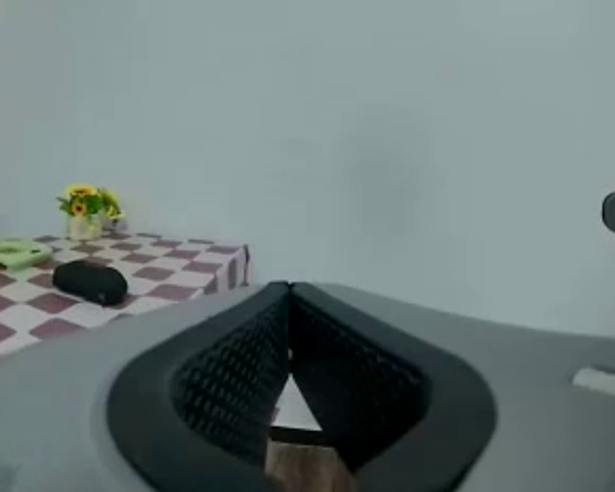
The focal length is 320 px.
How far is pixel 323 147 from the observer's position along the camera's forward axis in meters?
0.859

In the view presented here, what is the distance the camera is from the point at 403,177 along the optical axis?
0.866 meters

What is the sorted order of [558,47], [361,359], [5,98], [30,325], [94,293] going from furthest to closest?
[5,98]
[558,47]
[94,293]
[30,325]
[361,359]

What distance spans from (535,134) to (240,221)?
91.6 centimetres

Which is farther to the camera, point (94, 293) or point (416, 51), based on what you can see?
point (416, 51)

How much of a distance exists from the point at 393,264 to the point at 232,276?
45.0 cm

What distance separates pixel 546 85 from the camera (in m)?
0.751

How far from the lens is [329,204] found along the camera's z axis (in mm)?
905

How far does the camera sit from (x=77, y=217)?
2.609 feet

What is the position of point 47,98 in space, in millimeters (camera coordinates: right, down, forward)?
(-972, -471, 883)

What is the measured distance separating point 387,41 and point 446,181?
43.7 centimetres

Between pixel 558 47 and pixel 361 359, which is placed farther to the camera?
pixel 558 47

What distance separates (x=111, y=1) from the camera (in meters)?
0.763

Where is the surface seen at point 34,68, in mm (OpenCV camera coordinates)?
(-1064, -593, 852)

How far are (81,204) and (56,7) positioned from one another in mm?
829

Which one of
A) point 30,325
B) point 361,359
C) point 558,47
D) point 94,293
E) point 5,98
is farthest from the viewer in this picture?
point 5,98

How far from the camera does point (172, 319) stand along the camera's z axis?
0.094 metres

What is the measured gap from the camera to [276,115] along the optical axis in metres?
0.843

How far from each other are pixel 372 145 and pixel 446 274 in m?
0.441

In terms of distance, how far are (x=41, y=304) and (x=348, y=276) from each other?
0.748 metres

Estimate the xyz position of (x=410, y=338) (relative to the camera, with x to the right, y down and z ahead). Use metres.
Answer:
(0.026, 0.025, 0.085)

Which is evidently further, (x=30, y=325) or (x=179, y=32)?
(x=179, y=32)

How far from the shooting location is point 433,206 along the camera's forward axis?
88.4 centimetres
